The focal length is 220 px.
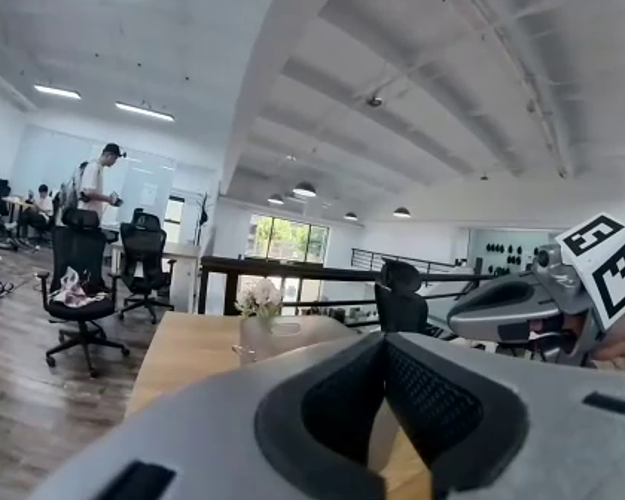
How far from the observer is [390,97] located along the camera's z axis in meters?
2.913

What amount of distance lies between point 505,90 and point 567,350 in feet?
11.858

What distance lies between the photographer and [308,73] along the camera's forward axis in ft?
9.575

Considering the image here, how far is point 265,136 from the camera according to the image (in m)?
5.259

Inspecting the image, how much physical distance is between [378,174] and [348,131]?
165.7 centimetres

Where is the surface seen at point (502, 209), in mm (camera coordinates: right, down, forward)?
(4487, -924, 4069)

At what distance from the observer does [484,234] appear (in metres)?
4.758

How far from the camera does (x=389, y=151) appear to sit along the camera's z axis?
4.974m

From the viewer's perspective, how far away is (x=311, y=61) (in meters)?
2.653

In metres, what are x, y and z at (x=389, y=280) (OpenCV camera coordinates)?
(0.412, 0.175, 1.183)

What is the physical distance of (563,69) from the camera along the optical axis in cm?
95.4

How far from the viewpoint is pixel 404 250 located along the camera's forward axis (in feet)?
17.994

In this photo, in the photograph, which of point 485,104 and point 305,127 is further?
point 305,127

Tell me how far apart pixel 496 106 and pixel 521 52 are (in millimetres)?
1316

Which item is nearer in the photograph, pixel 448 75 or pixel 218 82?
pixel 448 75

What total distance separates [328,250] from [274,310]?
5433 millimetres

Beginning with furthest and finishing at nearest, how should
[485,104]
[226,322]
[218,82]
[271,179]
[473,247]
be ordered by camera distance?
[271,179], [473,247], [218,82], [485,104], [226,322]

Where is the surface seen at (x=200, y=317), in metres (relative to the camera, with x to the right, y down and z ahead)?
(-0.540, 0.321, 1.068)

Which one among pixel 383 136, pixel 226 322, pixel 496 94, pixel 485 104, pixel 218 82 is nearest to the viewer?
pixel 226 322

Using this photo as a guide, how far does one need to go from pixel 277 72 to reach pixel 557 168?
17.308 feet

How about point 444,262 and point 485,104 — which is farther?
point 444,262

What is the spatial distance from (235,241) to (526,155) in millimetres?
7564

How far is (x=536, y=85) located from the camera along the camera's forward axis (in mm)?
1351
